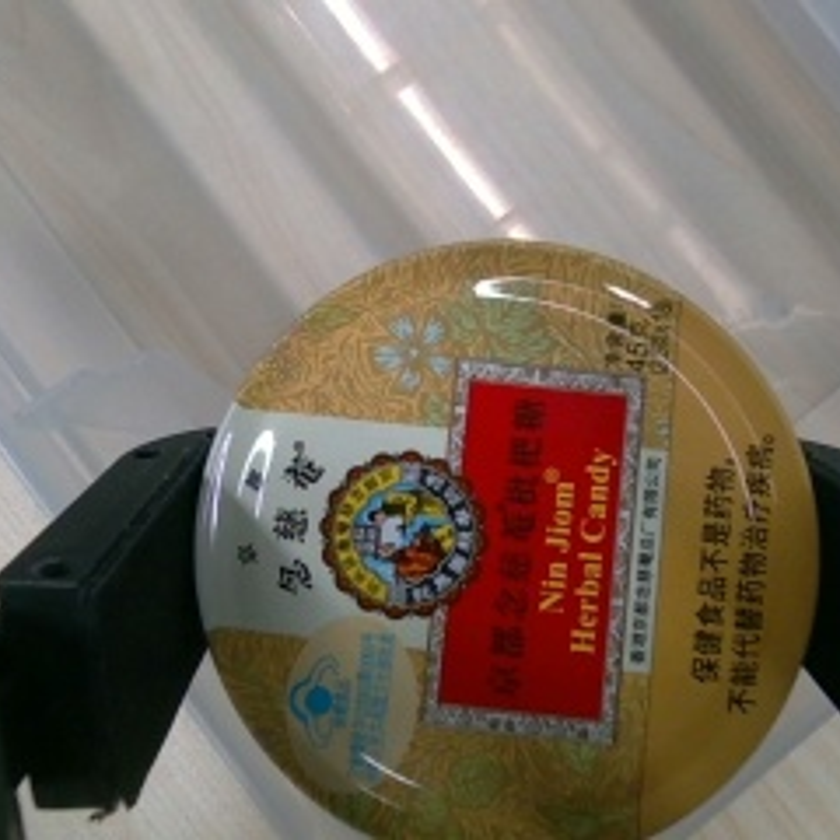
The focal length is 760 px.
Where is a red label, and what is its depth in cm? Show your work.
Position in the image: (526, 656)
Edges: (520, 713), (552, 389)
Size in the image = √((552 - 520)² + (713 - 389)²) = 326 px
Actual size ≈ 3.4 cm
Depth = focal length × actual size / size in the image = 760 × 3.4 / 326 = 7.9 cm
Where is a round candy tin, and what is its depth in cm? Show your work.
Position in the image: (505, 565)
Edges: (201, 539), (813, 539)
Size in the image = 813 - 201 = 612 px
Actual size ≈ 6.6 cm
Depth = focal length × actual size / size in the image = 760 × 6.6 / 612 = 8.2 cm
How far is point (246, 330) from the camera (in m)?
0.208
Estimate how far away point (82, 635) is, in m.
0.065
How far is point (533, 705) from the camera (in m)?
0.080
